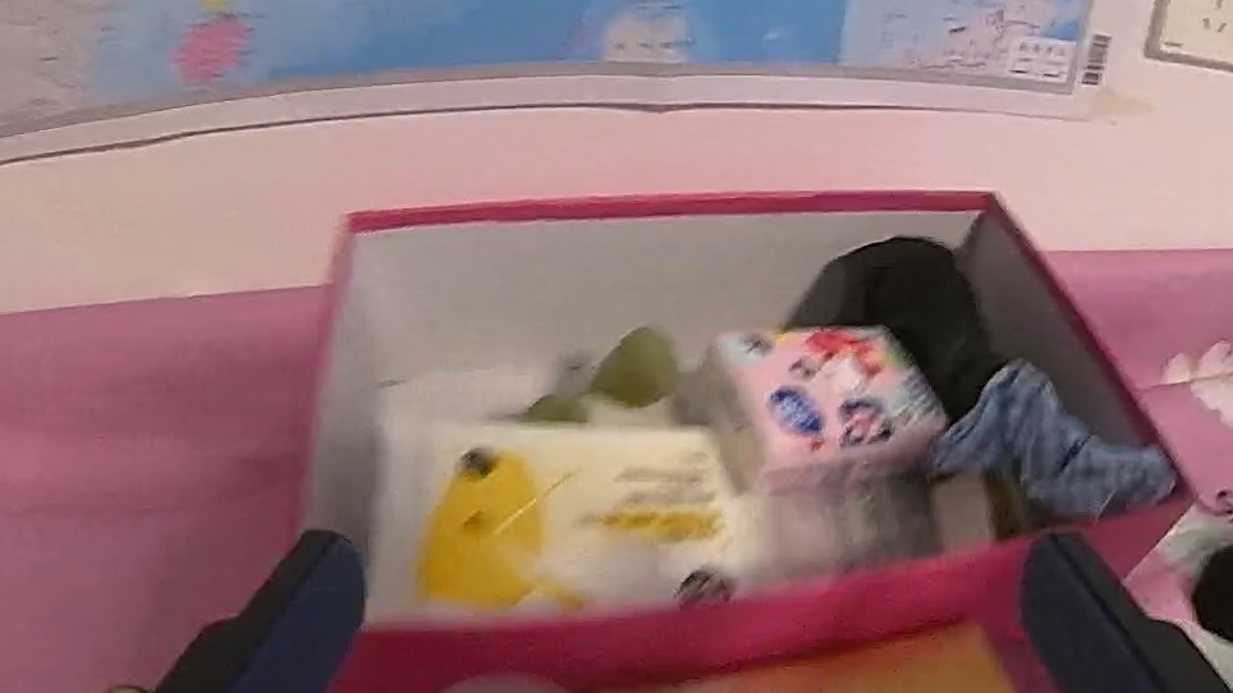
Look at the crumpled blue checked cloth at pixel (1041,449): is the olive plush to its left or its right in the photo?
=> left
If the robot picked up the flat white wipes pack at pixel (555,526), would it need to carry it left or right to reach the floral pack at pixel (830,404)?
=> right
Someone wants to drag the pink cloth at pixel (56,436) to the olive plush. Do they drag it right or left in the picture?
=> right
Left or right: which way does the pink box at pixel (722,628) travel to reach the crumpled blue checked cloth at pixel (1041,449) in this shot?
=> right
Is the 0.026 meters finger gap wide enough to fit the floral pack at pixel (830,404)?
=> no
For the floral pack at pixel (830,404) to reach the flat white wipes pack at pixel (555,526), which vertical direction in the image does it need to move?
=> down
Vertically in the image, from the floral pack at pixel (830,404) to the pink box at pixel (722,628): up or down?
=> down
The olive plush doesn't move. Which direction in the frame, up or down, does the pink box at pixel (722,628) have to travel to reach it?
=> up
